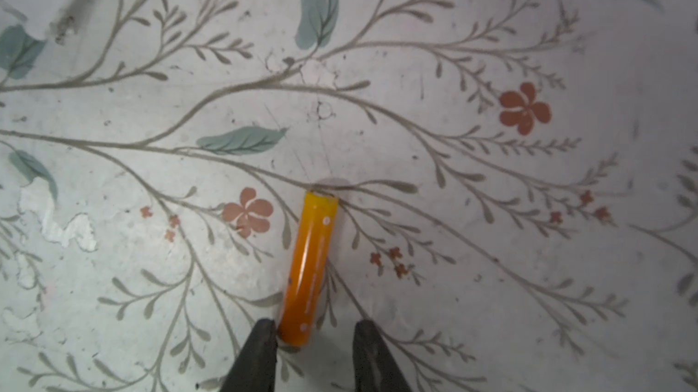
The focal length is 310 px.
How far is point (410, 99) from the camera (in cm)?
9.3
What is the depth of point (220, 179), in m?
0.099
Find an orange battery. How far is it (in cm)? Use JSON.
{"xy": [320, 207], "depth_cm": 9.2}
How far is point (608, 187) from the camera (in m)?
0.091
